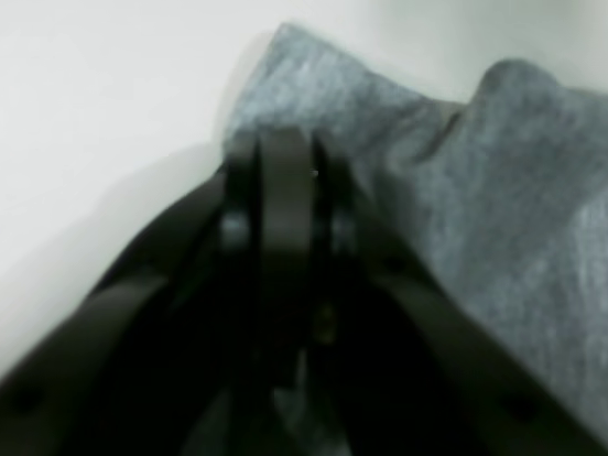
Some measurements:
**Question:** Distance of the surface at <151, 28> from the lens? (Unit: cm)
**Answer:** 11.8 cm, roughly.

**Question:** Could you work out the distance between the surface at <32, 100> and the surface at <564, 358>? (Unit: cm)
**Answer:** It comes to 12.7 cm.

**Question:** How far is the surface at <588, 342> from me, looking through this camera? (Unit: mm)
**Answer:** Looks like 140 mm.

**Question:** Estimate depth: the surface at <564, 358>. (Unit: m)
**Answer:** That's 0.139 m.

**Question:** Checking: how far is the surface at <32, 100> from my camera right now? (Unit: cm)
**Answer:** Maybe 11.4 cm.

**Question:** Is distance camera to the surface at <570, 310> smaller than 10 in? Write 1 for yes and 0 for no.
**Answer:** 1

